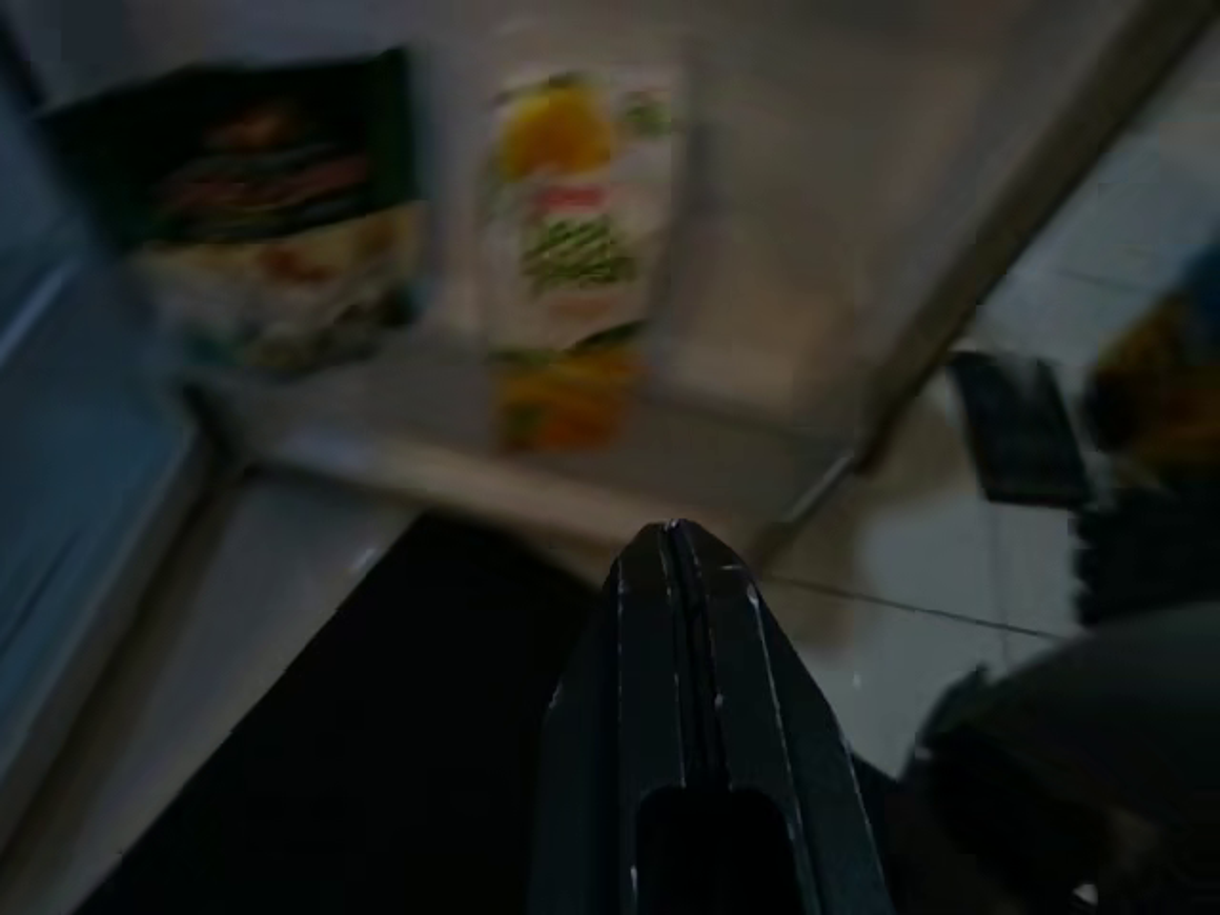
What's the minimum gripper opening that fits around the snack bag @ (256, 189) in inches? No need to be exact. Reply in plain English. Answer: Something like 6 in.
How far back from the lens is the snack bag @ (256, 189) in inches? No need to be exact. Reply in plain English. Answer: The snack bag @ (256, 189) sits about 15 in away.
